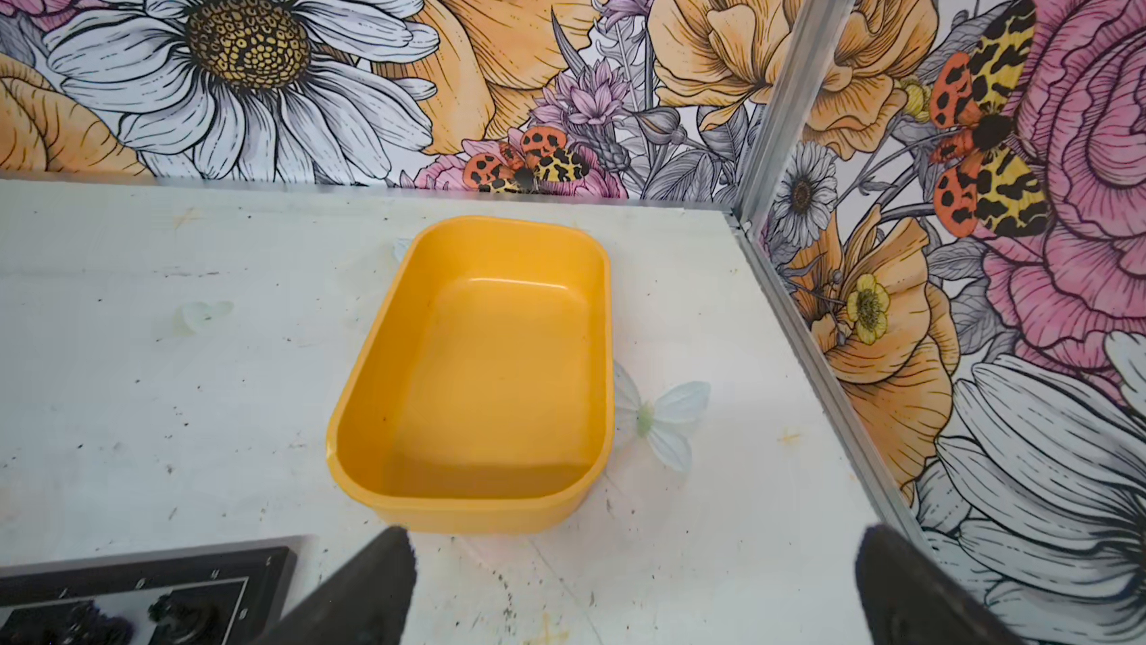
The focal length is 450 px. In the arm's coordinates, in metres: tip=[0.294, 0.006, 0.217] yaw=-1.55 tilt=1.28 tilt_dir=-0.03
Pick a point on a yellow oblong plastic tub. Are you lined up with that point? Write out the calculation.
Yellow oblong plastic tub: pixel (470, 426)
Spot straight below the gripper: below the picture
Error right in the picture ≈ -0.083 m
Error up in the picture ≈ 0.147 m
Picture right, in the arm's axes = (cos(yaw), sin(yaw)) = (cos(-1.55), sin(-1.55)) = (0.021, -1.000)
Picture up, in the arm's axes = (-sin(yaw), cos(yaw)) = (1.000, 0.021)
Move = error right · picture right + error up · picture up = -0.083 · (0.021, -1.000) + 0.147 · (1.000, 0.021) = (0.145, 0.086) m
Target = tip + move = (0.294, 0.006) + (0.145, 0.086) = (0.439, 0.092) m
Distance to move = √(0.145² + 0.086²) = 0.169 m
Lined up (within 0.02 m)? 0.169 ≥ 0.02, so no
